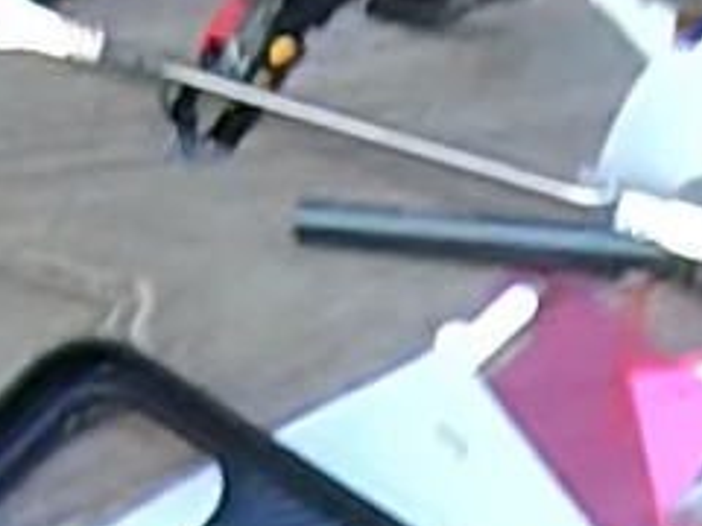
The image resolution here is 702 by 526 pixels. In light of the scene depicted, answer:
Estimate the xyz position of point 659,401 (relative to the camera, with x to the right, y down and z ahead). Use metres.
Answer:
(0.054, 0.024, 0.321)

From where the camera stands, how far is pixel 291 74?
0.37 m

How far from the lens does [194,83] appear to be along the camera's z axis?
372 mm

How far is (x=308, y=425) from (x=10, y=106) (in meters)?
0.10

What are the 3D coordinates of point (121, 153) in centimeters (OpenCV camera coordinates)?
(-4.4, -2.1, 36.7)

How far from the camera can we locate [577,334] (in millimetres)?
331

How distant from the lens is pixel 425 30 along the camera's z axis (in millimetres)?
380

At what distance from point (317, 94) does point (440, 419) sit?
8.2 centimetres

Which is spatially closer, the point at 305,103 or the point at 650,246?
the point at 650,246

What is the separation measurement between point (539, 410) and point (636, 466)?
0.02 meters

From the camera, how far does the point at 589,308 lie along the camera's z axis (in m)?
0.34

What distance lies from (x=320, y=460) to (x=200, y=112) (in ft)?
0.30

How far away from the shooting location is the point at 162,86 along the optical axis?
1.225 ft

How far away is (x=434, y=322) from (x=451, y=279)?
0.034 ft

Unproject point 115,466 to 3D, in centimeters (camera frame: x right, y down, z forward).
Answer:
(-4.0, 3.5, 32.6)

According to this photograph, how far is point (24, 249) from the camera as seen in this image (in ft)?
1.17

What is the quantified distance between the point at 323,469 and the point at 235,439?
0.02 meters

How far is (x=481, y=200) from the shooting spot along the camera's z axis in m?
0.34

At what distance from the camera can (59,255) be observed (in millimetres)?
355
